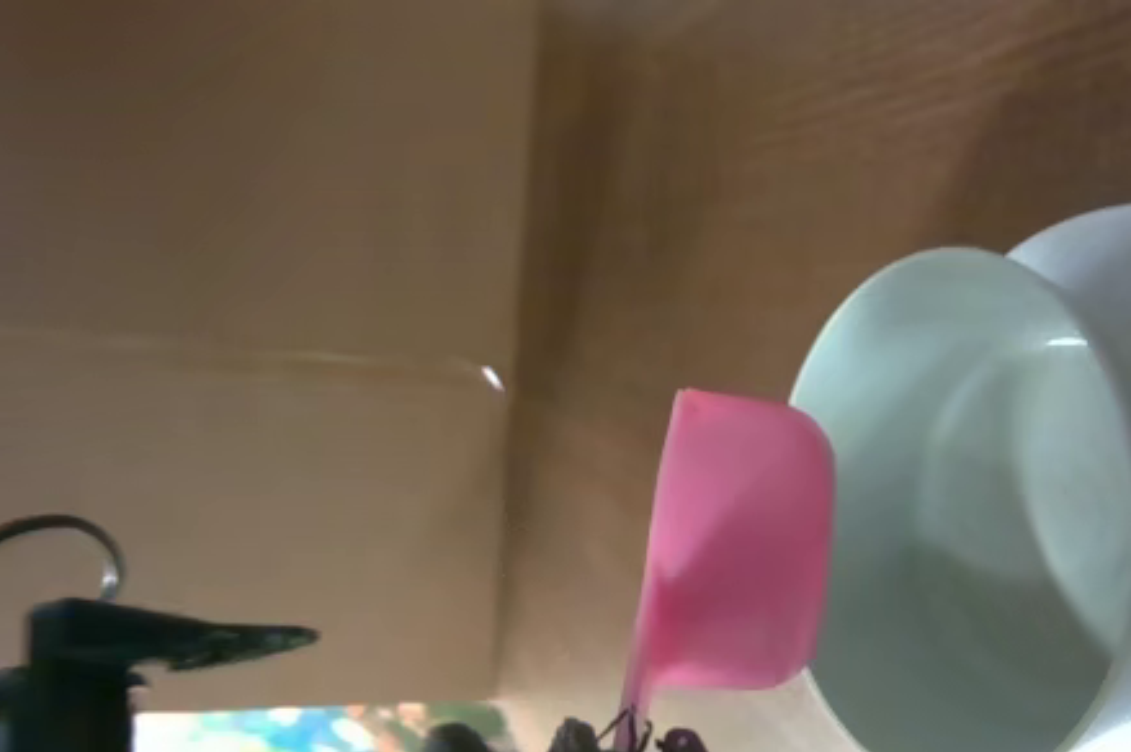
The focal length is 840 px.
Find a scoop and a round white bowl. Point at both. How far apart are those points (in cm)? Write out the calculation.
Scoop: pixel (735, 580), depth ≈ 10.8 cm
Round white bowl: pixel (1044, 518), depth ≈ 20.7 cm
Gap in the image plane ≈ 8.8 cm
Depth gap = 20.7 - 10.8 = 9.9 cm
Total distance = √(gap in the image plane² + depth gap²) = √(8.8² + 9.9²) = 13.2 cm
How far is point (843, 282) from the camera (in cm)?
36.5
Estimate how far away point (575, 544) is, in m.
0.723
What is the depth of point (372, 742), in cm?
258.2
